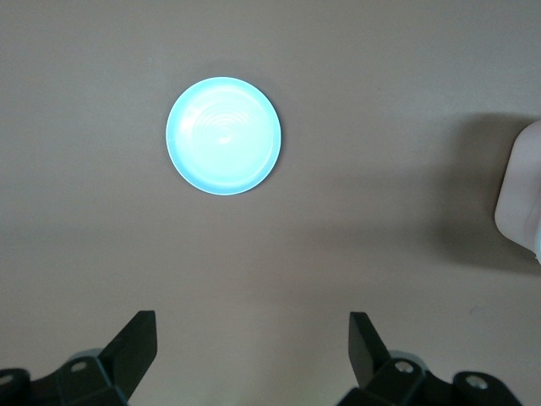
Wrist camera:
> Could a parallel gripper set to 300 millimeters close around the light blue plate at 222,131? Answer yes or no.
Yes.
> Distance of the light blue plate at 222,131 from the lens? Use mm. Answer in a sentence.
The light blue plate at 222,131 sits about 533 millimeters away.
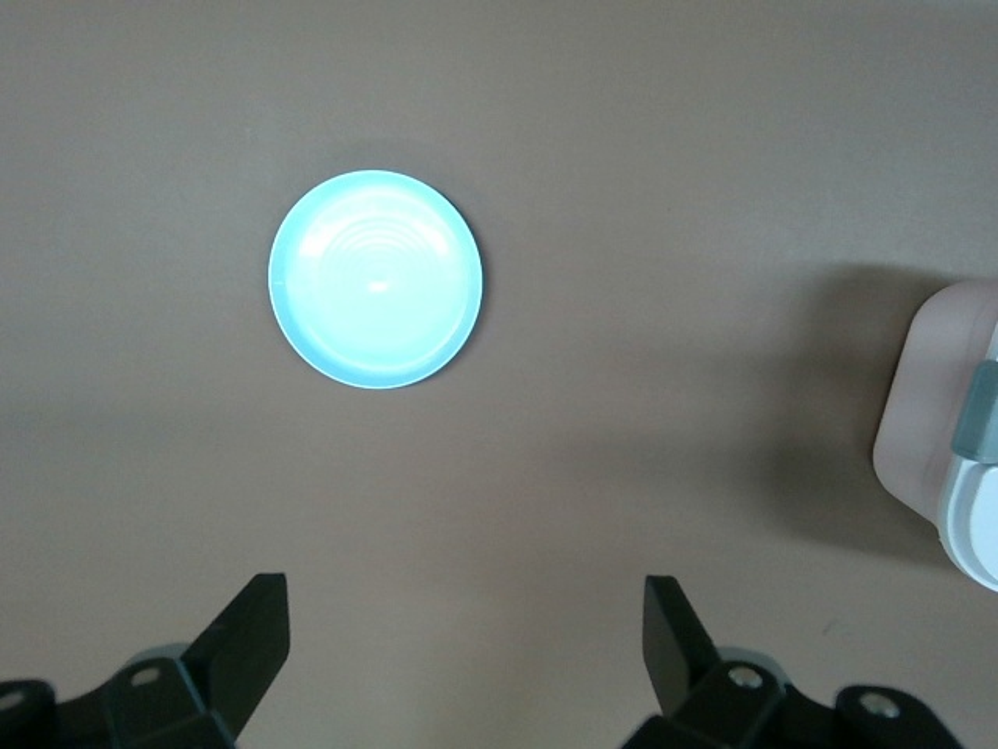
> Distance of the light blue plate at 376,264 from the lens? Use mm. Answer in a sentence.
The light blue plate at 376,264 sits about 527 millimeters away.
